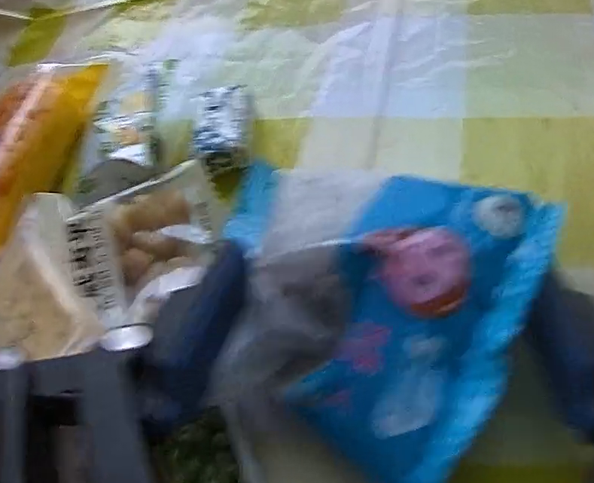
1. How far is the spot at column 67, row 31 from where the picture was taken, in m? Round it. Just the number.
0.28
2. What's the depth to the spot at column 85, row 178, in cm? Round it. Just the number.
16
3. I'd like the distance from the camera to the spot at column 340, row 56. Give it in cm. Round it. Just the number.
18
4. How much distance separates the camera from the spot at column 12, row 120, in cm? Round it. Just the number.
18
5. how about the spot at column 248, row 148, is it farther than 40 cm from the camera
no
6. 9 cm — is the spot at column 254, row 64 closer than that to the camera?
no
